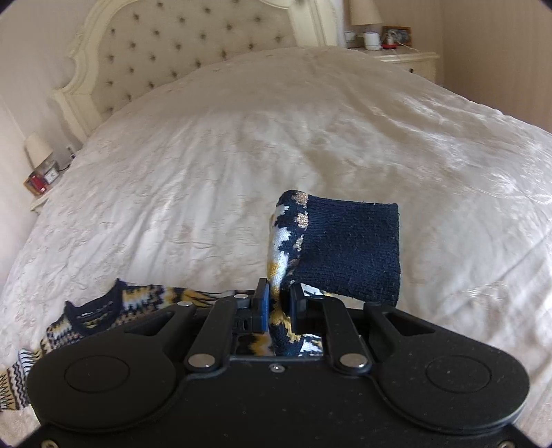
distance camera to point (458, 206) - 0.31 meters
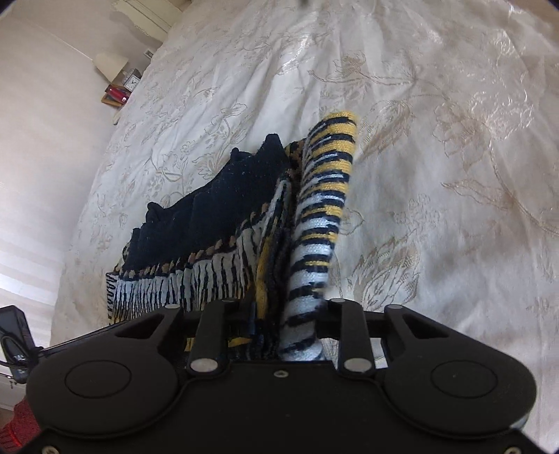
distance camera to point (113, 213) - 0.49 meters
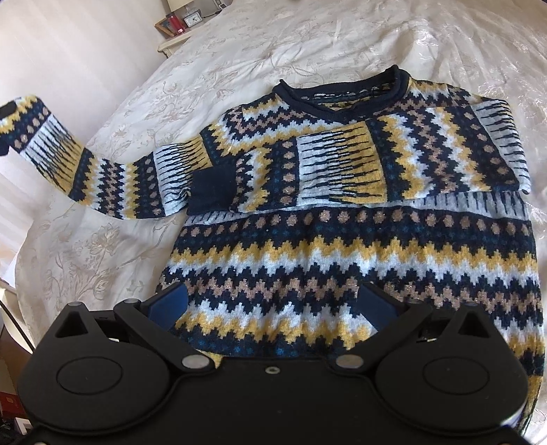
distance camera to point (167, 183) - 0.33 meters
